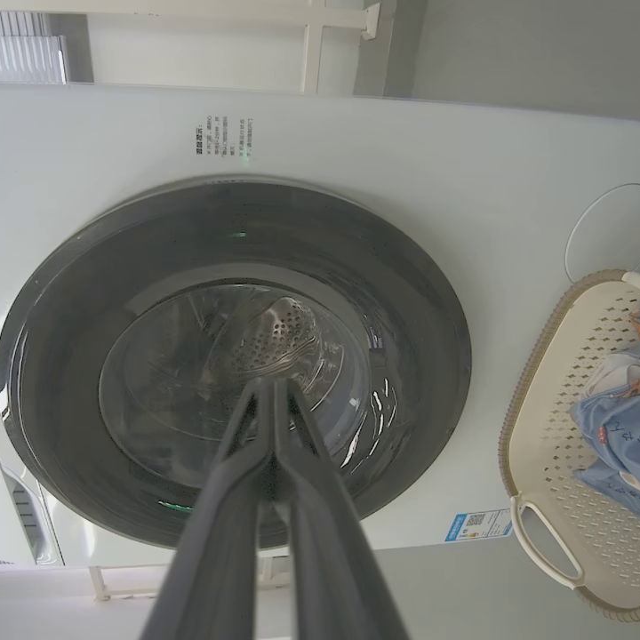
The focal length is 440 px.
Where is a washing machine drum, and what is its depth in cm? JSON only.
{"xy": [228, 283], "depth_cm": 40.1}
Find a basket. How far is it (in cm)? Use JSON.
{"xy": [638, 570], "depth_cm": 42.4}
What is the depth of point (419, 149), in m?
0.38
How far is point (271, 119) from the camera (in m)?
0.35
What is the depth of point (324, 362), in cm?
53.3
